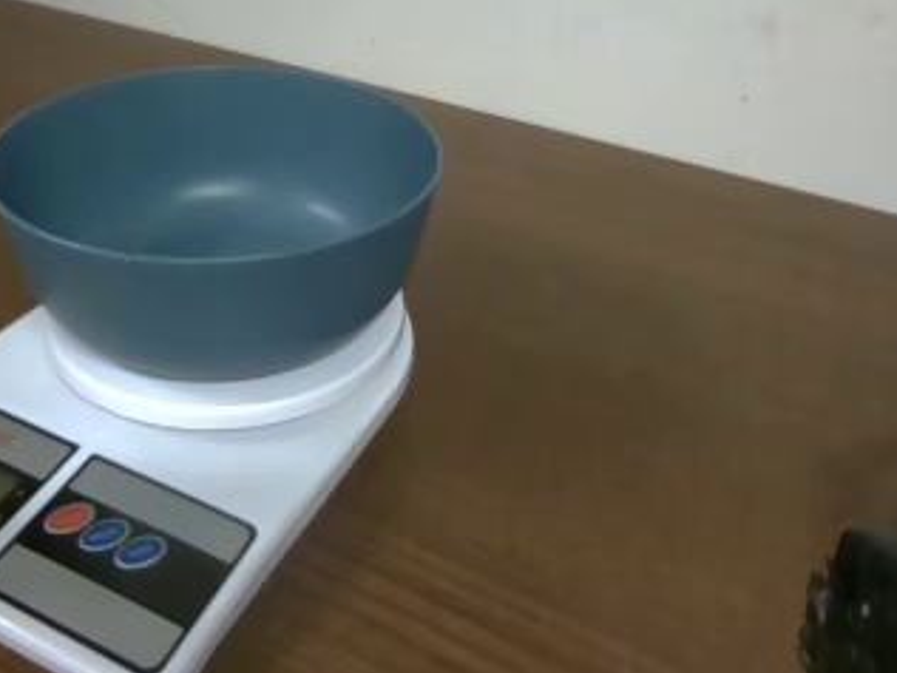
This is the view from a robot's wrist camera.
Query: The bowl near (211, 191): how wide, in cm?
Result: The bowl near (211, 191): about 13.3 centimetres.
